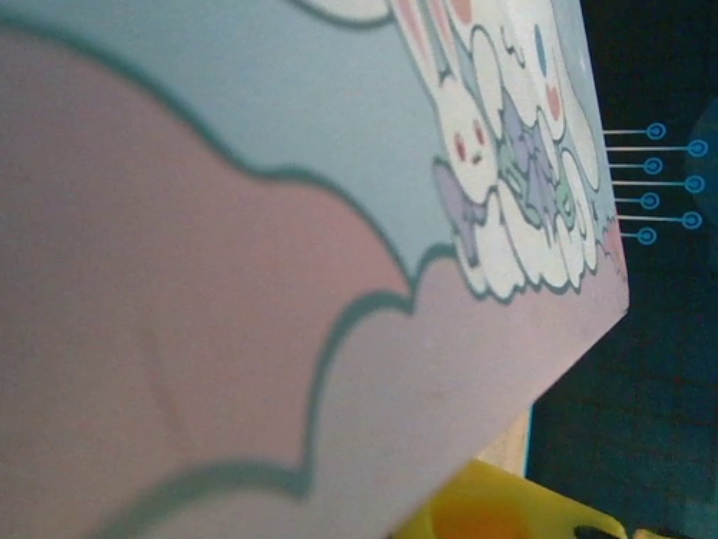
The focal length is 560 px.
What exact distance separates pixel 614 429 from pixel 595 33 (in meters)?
0.43

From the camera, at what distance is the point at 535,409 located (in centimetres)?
62.5

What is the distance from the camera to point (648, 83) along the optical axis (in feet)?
1.92

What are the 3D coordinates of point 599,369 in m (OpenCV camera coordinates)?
(0.255, 0.105, 0.594)

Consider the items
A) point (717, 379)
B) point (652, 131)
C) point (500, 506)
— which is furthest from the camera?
point (652, 131)

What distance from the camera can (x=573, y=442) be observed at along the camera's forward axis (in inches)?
23.73

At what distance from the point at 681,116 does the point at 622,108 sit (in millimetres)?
58

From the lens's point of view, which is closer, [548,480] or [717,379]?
[717,379]

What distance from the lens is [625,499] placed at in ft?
1.89

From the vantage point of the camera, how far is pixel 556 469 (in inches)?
23.98

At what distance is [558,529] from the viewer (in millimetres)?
62

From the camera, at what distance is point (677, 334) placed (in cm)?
56.2

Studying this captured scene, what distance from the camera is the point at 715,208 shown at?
551 millimetres

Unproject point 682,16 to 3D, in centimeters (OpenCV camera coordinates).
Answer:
(33.8, -26.4, 57.4)

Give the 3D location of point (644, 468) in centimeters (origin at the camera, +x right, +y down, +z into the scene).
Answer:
(28.9, 20.1, 56.8)

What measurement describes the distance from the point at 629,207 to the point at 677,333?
13.7cm

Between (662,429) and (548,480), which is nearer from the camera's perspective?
(662,429)

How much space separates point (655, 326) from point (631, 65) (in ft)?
0.92

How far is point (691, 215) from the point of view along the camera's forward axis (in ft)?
1.84

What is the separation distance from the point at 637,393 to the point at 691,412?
50mm

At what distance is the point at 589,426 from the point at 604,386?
0.150 feet

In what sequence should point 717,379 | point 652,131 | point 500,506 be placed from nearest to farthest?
point 500,506 < point 717,379 < point 652,131

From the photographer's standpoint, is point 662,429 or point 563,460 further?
point 563,460
